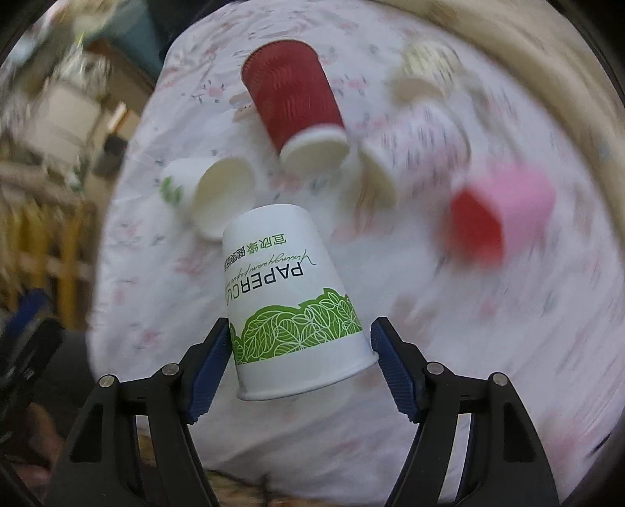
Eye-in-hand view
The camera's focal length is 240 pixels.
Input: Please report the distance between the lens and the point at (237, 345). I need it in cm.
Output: Roughly 9.5 cm.
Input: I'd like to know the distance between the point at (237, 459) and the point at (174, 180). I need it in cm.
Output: I get 25.0 cm.
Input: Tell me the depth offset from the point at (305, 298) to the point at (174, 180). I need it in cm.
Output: That's about 7.0 cm.
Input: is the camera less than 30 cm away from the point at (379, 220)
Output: Yes.
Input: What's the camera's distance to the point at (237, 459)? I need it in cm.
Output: The depth is 15.8 cm.
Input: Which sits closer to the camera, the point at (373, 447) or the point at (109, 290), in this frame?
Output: The nearer one is the point at (373, 447).
